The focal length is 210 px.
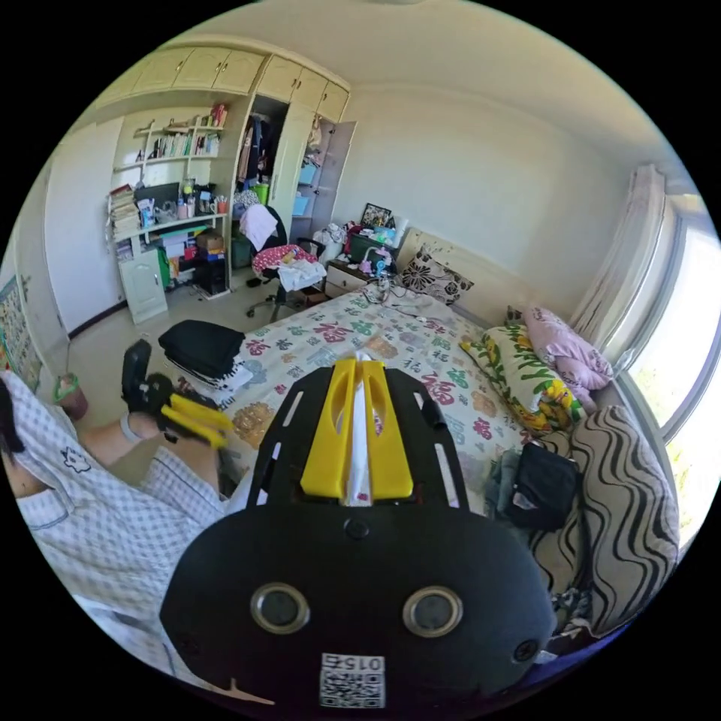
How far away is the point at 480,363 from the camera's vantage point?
1499mm

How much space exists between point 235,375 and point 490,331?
188.5 centimetres

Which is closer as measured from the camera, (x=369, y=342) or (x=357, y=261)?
(x=369, y=342)

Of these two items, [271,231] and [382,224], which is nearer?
[271,231]

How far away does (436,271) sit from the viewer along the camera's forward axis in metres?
2.012

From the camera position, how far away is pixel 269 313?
2225 millimetres

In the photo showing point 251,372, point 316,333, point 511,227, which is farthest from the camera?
point 511,227

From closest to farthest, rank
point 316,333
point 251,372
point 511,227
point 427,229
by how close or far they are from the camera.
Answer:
point 251,372 → point 316,333 → point 511,227 → point 427,229

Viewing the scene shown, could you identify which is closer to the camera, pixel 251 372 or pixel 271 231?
pixel 251 372

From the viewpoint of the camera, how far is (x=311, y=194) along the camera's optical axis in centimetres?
253.0

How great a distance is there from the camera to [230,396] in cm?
81.3

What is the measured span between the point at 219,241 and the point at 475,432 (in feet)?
10.136

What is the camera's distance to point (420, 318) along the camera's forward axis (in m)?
1.821

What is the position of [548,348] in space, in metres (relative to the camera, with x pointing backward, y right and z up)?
(-1.043, 1.200, 0.109)

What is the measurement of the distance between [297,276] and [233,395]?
125.7 cm

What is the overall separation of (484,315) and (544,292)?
0.754 metres

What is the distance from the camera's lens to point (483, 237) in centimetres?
181.9

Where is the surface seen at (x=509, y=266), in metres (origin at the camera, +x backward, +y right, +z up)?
(-1.798, 1.581, 1.058)

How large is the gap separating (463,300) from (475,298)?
5.92 inches

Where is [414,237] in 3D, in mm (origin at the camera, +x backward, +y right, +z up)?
(-2179, 620, 1502)

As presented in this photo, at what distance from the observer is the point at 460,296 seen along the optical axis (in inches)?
80.81

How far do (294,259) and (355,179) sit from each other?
1.558 m

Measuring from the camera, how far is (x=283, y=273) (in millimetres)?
1633
